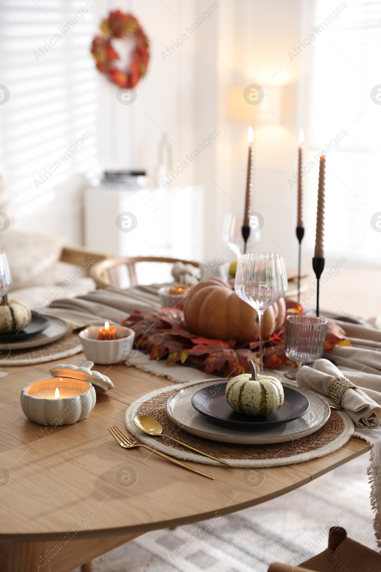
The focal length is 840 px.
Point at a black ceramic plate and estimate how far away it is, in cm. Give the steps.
Position in the image: (231, 418)
Endpoints: (192, 404), (306, 411)
Size in the image = sqrt((306 - 192)^2 + (411 - 404)^2) = 114 px
True size: about 19.7 cm
Distance from the camera = focal length * true size / size in the image = 840 * 19.7 / 114 = 145.2 cm
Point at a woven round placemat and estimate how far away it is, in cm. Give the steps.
Position in the image: (235, 450)
Endpoints: (125, 425), (341, 445)
Size in the image = sqrt((341 - 125)^2 + (445 - 425)^2) = 217 px
True size: about 35.7 cm
Distance from the camera = focal length * true size / size in the image = 840 * 35.7 / 217 = 138.2 cm
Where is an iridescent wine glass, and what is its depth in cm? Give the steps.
Position in the image: (260, 286)
Endpoints: (260, 252), (260, 373)
Size in the image = 373 - 252 = 121 px
True size: about 22.5 cm
Distance from the camera = focal length * true size / size in the image = 840 * 22.5 / 121 = 156.2 cm
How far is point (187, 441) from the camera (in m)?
1.392
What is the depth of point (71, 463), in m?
1.334
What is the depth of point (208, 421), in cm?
143.7
